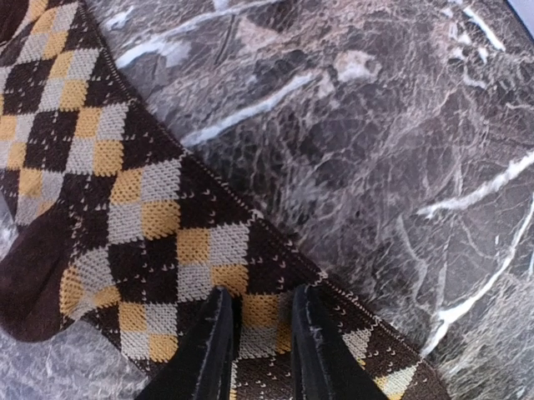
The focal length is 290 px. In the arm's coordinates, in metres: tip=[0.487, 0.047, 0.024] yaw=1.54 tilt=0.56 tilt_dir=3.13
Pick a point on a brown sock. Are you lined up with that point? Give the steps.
Brown sock: at (132, 231)
Where the gripper would land: (263, 295)
Error right in the picture ≈ -0.042 m
Error up in the picture ≈ 0.020 m
Picture right, in the arm's axes = (cos(yaw), sin(yaw)) = (cos(1.54), sin(1.54)) = (0.031, 1.000)
Picture up, in the arm's axes = (-sin(yaw), cos(yaw)) = (-1.000, 0.031)
Move = error right × picture right + error up × picture up = -0.042 × (0.031, 1.000) + 0.020 × (-1.000, 0.031) = (-0.021, -0.041) m
New position = tip + move = (0.487, 0.047) + (-0.021, -0.041) = (0.466, 0.006) m
Distance to move = √((-0.021)² + (-0.041)²) = 0.046 m
Lined up (within 0.02 m)? 0.046 ≥ 0.02, so no
